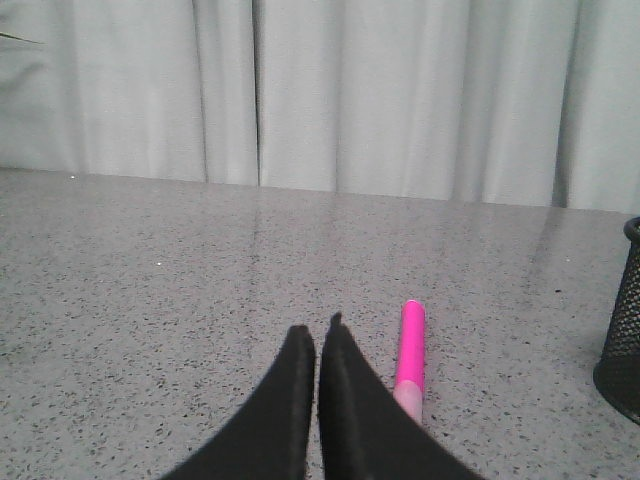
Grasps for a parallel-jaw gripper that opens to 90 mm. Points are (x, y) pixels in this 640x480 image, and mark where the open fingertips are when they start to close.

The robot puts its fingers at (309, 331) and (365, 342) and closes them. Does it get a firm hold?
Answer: No

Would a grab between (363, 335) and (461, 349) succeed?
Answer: Yes

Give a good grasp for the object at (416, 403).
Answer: [[379, 352], [441, 363]]

